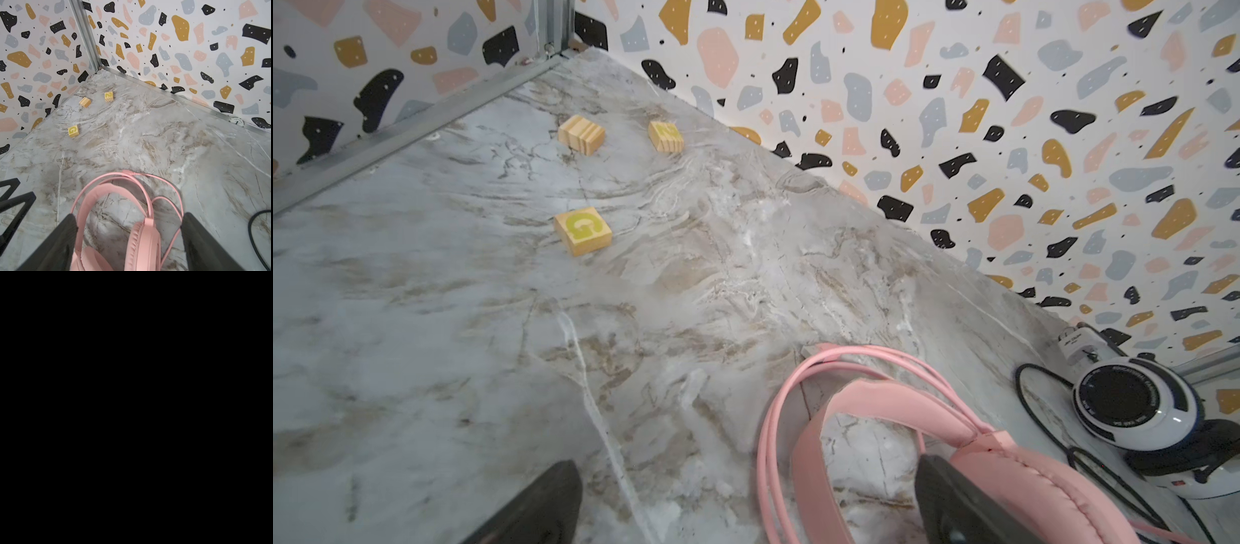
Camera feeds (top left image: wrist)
How far away is the headband @ (x=103, y=190) from the hand's fingertips? Use millimeters.
Answer:
I'd put it at 282 millimeters.
